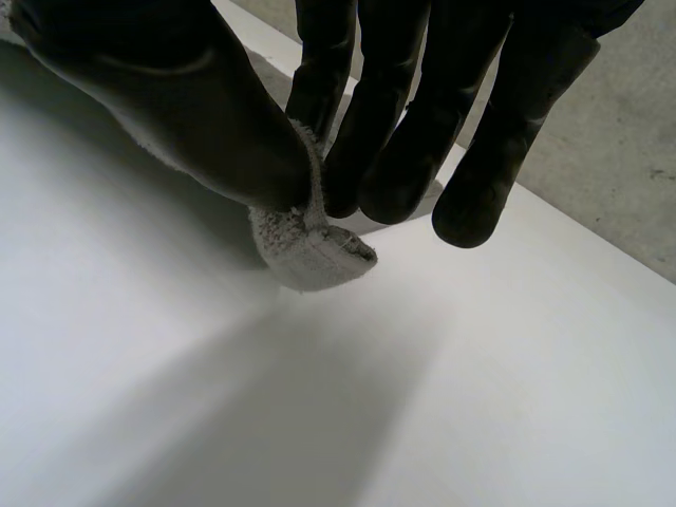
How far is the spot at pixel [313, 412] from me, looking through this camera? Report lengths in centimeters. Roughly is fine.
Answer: 25 cm
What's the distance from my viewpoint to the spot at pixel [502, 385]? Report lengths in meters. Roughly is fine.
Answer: 0.32 m
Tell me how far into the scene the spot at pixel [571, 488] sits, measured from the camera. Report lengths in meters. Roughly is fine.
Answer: 0.27 m
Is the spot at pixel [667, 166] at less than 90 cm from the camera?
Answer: yes
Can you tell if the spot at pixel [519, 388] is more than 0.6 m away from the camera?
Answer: no
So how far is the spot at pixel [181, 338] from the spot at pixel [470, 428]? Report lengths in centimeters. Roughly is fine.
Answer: 20 cm
